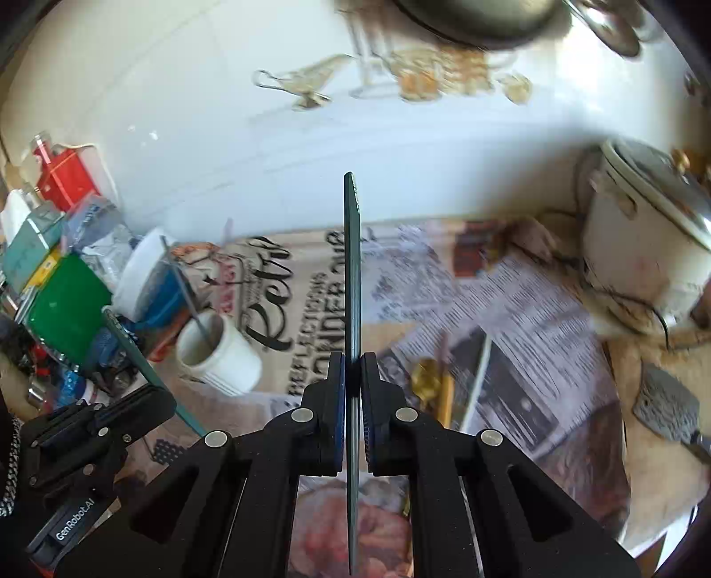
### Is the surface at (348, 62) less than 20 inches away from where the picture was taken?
Yes.

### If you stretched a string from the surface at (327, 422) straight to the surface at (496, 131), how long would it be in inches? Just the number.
15.9

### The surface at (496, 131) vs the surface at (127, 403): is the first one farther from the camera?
Yes.

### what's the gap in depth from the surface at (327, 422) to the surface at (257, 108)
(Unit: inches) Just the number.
9.1

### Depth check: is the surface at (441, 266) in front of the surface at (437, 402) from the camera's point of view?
No.

